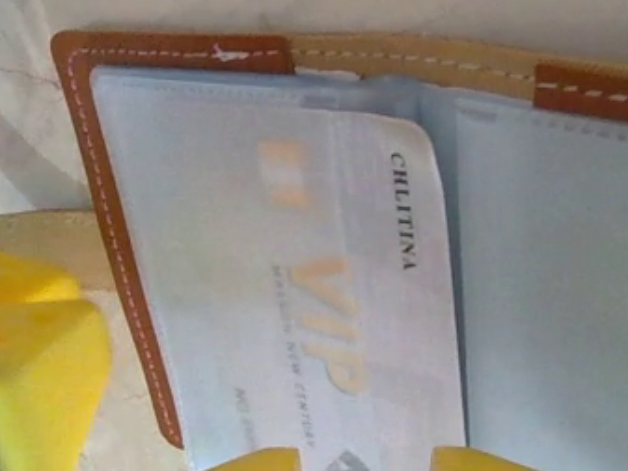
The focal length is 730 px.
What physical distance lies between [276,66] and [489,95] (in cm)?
3.6

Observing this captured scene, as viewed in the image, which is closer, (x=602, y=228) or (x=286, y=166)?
(x=602, y=228)

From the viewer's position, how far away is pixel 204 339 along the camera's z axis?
15.1 centimetres

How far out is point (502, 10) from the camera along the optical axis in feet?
0.307

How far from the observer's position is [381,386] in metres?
0.123

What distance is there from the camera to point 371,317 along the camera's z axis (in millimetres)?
118

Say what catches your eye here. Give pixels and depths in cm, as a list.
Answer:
- pale whitish credit card (325,300): 12.3 cm

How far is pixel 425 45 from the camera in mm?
102

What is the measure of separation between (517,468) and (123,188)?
0.315 feet

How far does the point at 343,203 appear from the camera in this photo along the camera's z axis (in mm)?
112

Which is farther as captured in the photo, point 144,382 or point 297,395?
point 144,382

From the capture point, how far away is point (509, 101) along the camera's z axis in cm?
9.3

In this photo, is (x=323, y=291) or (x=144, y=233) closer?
(x=323, y=291)

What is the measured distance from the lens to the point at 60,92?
15.8 centimetres

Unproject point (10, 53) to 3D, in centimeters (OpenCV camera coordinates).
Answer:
(-6.6, -4.0, 16.2)

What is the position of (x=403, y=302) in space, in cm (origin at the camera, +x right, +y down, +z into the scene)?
(1.4, 1.0, 11.3)

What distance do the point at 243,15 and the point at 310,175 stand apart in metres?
0.030

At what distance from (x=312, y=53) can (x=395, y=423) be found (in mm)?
63
